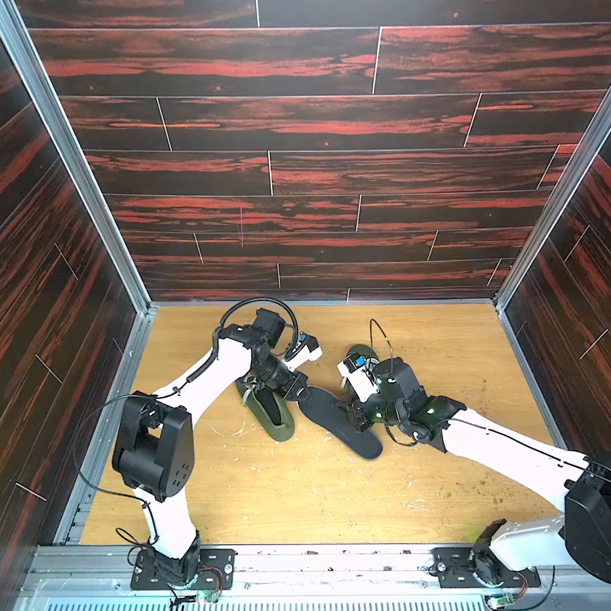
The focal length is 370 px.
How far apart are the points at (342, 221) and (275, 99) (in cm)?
33.3
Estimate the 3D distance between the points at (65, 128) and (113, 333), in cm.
52.6
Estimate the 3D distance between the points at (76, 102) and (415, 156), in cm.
75.6
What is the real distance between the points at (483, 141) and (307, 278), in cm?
57.2
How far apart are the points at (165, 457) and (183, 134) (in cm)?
71.3
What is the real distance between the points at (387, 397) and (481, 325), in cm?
67.4
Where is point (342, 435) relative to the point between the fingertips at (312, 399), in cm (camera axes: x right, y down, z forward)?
6.8, 8.1, 0.1
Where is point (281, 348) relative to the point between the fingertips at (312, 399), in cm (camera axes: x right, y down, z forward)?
-6.5, -11.9, -7.0
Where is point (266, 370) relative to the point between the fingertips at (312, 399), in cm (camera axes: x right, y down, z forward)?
-9.3, -7.6, -10.5
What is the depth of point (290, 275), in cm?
115.7
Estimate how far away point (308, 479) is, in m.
0.874
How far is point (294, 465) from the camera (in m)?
0.890
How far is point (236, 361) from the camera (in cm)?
60.9
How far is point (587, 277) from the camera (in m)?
0.873
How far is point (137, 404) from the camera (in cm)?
49.0
